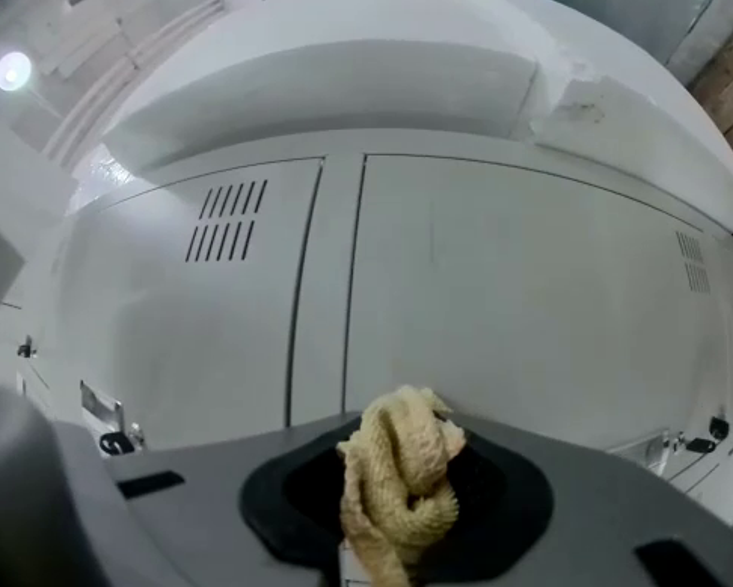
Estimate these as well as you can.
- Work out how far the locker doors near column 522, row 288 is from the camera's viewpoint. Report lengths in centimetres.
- 11.7 centimetres
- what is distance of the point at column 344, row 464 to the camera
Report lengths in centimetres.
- 7.6 centimetres
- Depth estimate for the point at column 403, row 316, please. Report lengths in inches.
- 4.8 inches
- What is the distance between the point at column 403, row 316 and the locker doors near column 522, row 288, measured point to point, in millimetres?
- 74 millimetres
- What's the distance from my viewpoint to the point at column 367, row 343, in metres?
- 0.122 metres
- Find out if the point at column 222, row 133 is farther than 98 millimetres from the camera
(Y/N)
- Y
